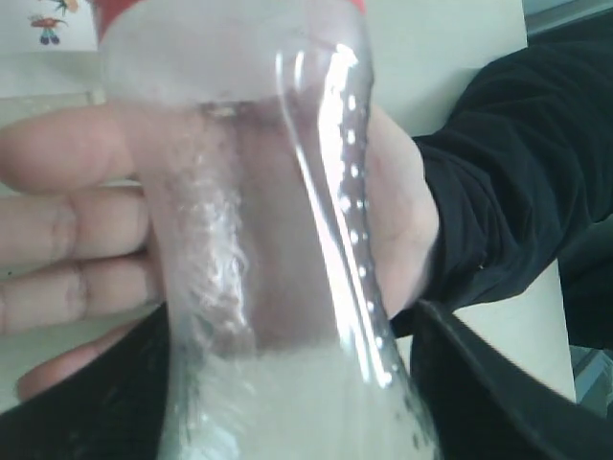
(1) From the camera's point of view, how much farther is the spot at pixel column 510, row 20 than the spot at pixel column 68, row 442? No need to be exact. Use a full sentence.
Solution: Compared with the spot at pixel column 68, row 442, the spot at pixel column 510, row 20 is farther from the lens by 44 centimetres.
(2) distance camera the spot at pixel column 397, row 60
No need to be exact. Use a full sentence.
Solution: Along the camera's viewing axis, the spot at pixel column 397, row 60 is 36 centimetres out.
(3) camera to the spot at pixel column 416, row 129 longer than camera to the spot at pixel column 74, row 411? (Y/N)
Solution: Y
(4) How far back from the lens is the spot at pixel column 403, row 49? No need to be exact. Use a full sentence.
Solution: The distance from the camera to the spot at pixel column 403, row 49 is 37 centimetres.
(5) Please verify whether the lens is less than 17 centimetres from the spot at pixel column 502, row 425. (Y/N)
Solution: Y
